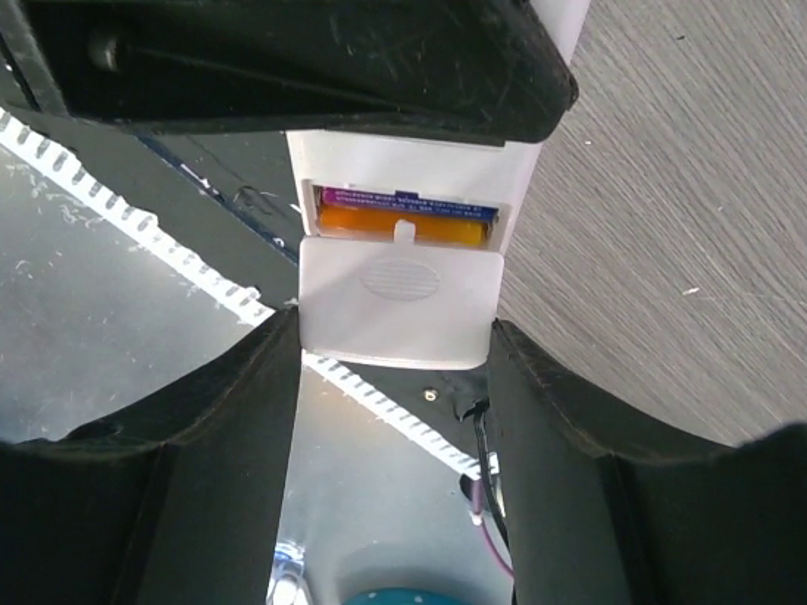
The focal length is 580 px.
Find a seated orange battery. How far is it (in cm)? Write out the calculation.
Location: (434, 229)
Opposite edges: (320, 217), (485, 234)
Size in the image = √((485 − 320)² + (234 − 217)²) = 166 px
Physical size ≈ 4.0 cm
Distance = focal length × physical size / size in the image = 580 × 4.0 / 166 = 14.0 cm
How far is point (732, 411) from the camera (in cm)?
36.9
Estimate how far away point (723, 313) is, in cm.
32.3
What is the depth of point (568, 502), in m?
0.07
